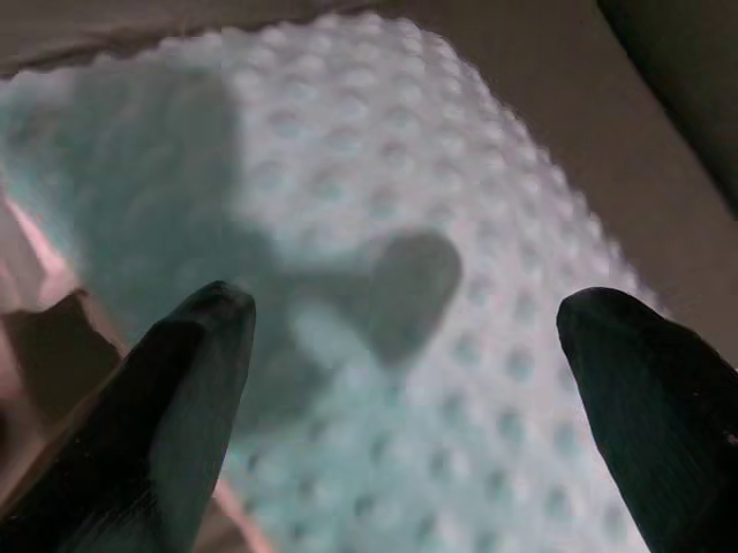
Of the surface at (166, 407) and the surface at (135, 141), which is a longer way from the camera?
A. the surface at (135, 141)
B. the surface at (166, 407)
Answer: A. the surface at (135, 141)
From where the camera is, is the surface at (464, 342) the more distant one compared to the surface at (444, 156)?
A. Yes
B. No
Answer: B. No
Pick the nearer of the surface at (189, 343) and the surface at (400, 173).
A. the surface at (400, 173)
B. the surface at (189, 343)
Answer: B. the surface at (189, 343)
How far into the scene is the surface at (418, 250), counting from the camera?
A. 0.065 m
B. 0.097 m
C. 0.144 m
Answer: C. 0.144 m
What's the as-the-crow-flies distance from the surface at (189, 343) to the surface at (418, 250)?
A. 0.085 m
B. 0.051 m
Answer: A. 0.085 m
What's the distance between the surface at (444, 156) and the surface at (464, 342)?
A. 0.069 m
B. 0.150 m
C. 0.326 m
Answer: A. 0.069 m
